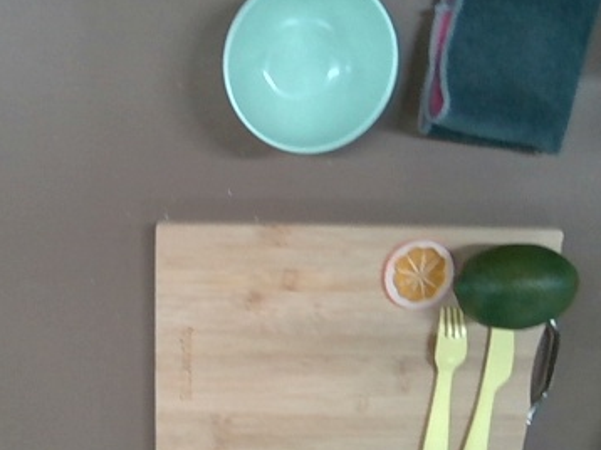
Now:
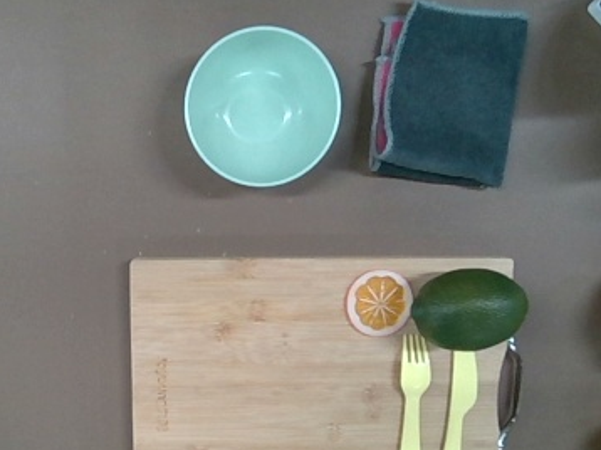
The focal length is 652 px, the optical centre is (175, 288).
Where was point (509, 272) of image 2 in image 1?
[558, 246]
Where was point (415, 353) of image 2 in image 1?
[452, 327]
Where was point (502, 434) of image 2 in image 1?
[533, 407]
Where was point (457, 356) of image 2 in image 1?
[495, 331]
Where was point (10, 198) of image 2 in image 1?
[26, 154]
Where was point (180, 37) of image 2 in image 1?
out of view
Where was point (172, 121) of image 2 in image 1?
[206, 73]
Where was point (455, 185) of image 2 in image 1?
[508, 150]
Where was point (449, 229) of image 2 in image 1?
[497, 197]
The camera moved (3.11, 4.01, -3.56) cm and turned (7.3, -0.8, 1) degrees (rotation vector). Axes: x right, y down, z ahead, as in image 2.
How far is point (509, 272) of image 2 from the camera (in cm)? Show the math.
Same point in image 1: (558, 246)
Lens distortion: small
Without the rotation = (558, 246) rotated by (-7.3, 0.8, -1) degrees = (570, 322)
Shift in x = 570 - 509 = 61 px
Pixels from centre = 570 - 175 = 395 px
Depth = (focal length × move right - pixels from centre × move ahead) / shift = (652 × 3.11 - 395 × (-3.56)) / 61 = (2027.72 - (-1406.2)) / 61 = 3433.92 / 61 = 56.3 cm
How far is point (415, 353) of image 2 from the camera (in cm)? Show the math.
Same point in image 1: (452, 327)
Lens distortion: small
Without the rotation = (452, 327) rotated by (-7.3, 0.8, -1) degrees = (469, 407)
Shift in x = 469 - 415 = 54 px
Pixels from centre = 469 - 175 = 294 px
Depth = (focal length × move right - pixels from centre × move ahead) / shift = (652 × 3.11 - 294 × (-3.56)) / 54 = (2027.72 - (-1046.64)) / 54 = 3074.36 / 54 = 56.9 cm
